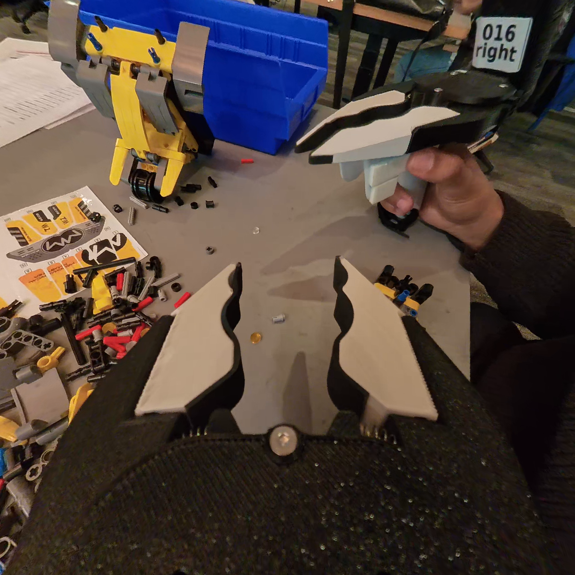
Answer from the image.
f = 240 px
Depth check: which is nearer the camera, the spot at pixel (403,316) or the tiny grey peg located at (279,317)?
The spot at pixel (403,316)
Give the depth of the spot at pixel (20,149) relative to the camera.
286 mm
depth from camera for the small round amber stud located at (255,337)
189 mm
